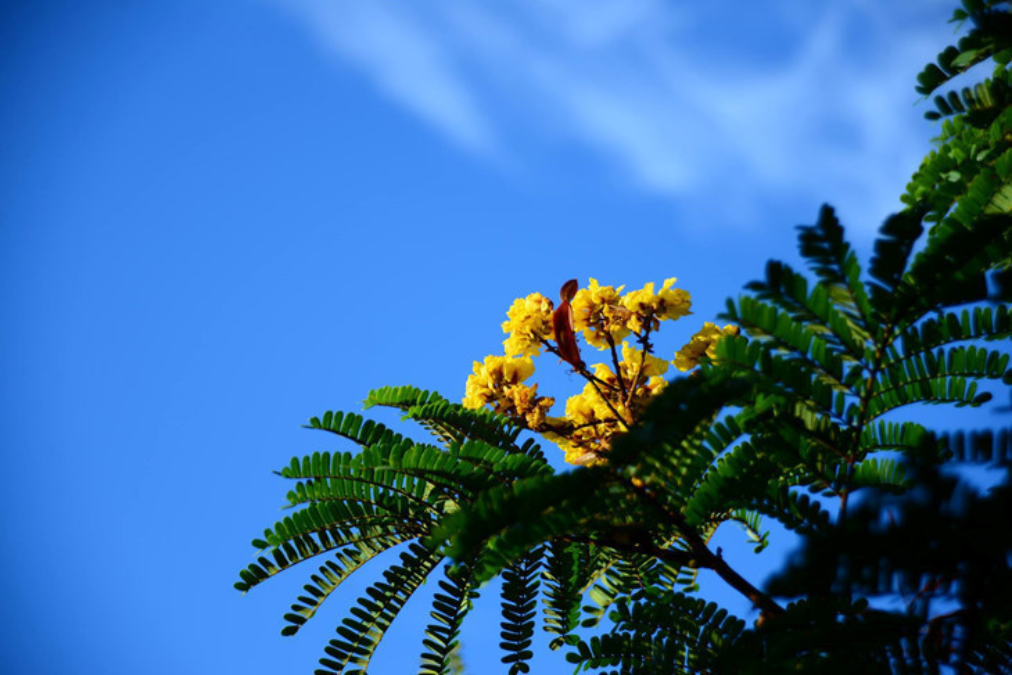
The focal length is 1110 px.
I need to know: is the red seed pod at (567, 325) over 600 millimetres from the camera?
yes
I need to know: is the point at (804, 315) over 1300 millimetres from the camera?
no
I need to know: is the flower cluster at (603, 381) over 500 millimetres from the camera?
yes
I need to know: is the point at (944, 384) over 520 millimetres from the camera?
yes
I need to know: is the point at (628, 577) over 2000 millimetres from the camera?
no
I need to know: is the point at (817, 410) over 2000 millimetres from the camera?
no
